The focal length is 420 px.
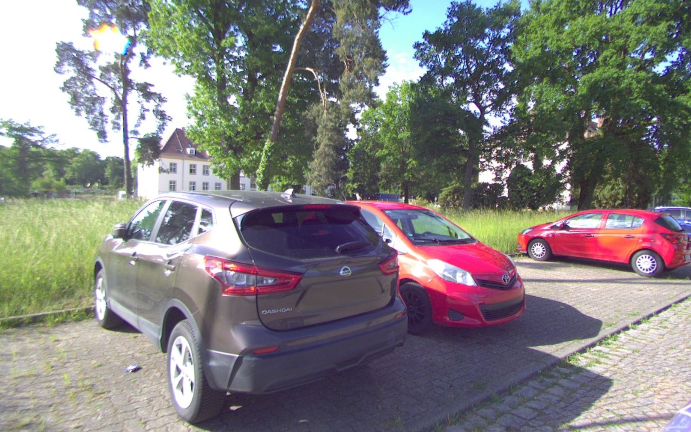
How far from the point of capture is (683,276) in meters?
9.58

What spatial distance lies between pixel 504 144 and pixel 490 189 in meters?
12.4

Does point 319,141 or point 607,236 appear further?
point 319,141

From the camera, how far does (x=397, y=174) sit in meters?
57.6

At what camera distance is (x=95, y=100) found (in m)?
40.6

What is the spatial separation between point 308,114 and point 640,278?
21014 millimetres

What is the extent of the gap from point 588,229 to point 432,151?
24.9m

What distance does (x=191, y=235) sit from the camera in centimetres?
326

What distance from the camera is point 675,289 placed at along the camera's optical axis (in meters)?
8.05

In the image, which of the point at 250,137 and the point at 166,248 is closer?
the point at 166,248

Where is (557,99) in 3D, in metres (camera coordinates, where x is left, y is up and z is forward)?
(-20.30, 10.70, 40.15)

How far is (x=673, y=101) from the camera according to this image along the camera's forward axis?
1271 inches

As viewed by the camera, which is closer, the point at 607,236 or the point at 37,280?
the point at 37,280

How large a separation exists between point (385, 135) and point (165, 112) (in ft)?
82.7

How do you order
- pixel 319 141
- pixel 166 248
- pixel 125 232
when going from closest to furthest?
pixel 166 248 → pixel 125 232 → pixel 319 141

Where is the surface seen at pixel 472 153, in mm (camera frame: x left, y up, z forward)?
(-10566, 4974, 35032)

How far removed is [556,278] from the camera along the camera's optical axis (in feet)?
28.5

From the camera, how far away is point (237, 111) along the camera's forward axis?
28.5 meters

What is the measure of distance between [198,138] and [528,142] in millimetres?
24213

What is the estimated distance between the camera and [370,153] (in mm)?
56537

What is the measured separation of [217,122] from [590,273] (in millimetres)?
24902

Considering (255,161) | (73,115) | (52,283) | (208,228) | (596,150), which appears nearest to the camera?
(208,228)

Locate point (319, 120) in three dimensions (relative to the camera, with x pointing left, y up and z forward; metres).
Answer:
(1.53, 5.50, 25.18)
